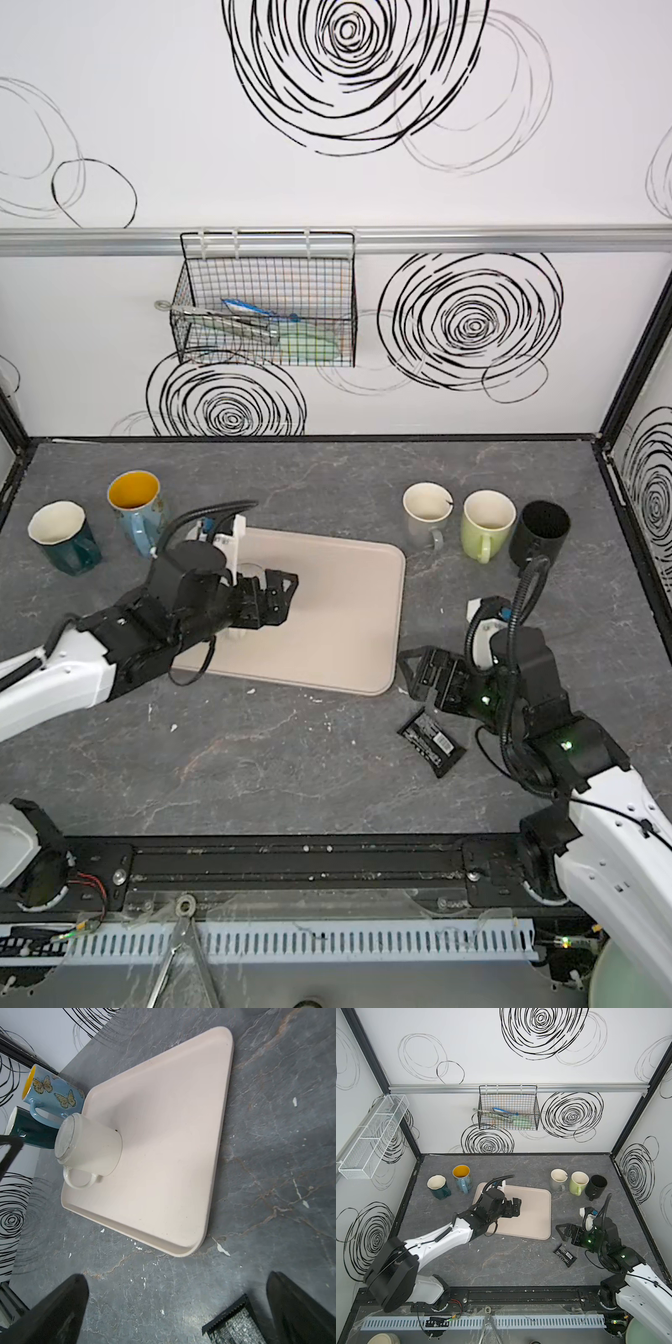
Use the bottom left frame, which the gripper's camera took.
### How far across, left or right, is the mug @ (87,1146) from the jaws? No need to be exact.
Left: 0.13 m.

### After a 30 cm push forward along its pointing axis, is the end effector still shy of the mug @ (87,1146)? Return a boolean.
False

